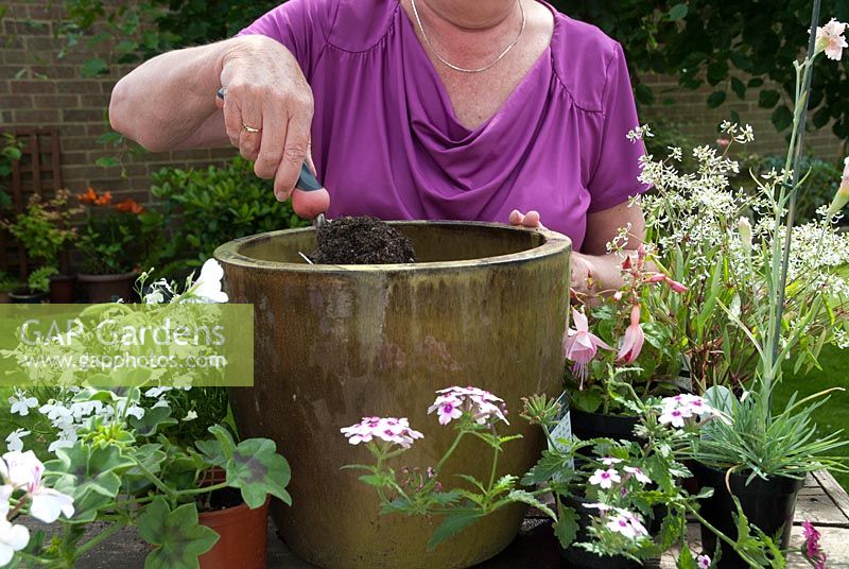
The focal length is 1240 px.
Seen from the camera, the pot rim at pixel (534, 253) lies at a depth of 121.8 cm.
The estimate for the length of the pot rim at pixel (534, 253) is 35.6 cm.
